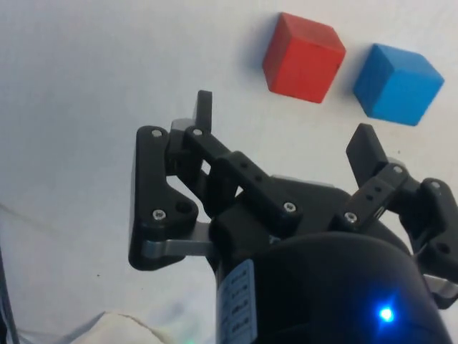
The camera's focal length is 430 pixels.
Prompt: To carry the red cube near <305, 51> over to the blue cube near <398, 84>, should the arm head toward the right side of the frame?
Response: yes

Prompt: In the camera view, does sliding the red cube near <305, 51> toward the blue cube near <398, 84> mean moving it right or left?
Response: right

